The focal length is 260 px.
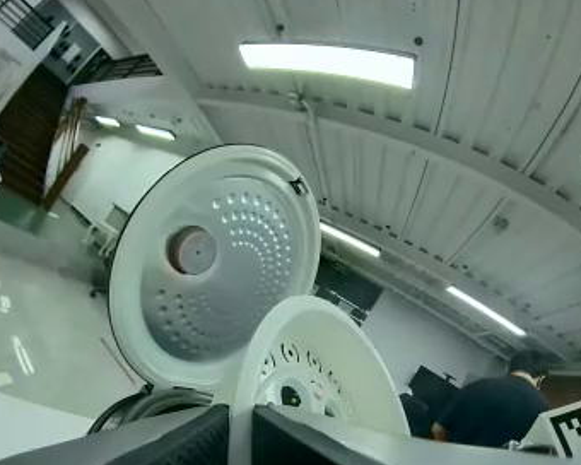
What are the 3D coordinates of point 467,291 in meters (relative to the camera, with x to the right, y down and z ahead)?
(2.376, 0.690, 3.159)

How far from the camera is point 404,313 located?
14.900 feet

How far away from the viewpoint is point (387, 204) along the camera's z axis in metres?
3.24

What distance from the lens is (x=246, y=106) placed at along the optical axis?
8.784 feet

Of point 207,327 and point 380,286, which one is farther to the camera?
point 380,286

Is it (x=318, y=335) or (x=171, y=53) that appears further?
(x=171, y=53)

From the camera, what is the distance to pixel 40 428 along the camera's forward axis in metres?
0.19

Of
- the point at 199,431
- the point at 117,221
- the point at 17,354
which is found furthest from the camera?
the point at 117,221

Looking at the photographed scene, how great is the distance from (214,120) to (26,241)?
2.81m

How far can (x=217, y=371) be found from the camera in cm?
26.4

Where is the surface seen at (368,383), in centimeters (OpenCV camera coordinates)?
(6.9, 12.2, 19.2)

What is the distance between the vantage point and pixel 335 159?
10.045ft

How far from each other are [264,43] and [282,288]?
183.8cm

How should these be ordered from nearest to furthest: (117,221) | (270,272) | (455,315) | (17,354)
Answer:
(270,272) → (17,354) → (117,221) → (455,315)

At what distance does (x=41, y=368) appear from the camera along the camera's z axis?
93.4cm

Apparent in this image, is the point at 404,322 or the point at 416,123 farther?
the point at 404,322

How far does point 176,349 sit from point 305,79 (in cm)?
251.4

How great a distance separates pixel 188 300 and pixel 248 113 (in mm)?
3223

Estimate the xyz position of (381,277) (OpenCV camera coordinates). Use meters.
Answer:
(1.673, 0.782, 4.634)

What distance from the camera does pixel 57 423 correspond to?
0.23m

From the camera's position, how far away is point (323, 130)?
2.72 meters

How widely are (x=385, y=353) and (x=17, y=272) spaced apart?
5378mm

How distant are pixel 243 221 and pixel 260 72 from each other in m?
2.67
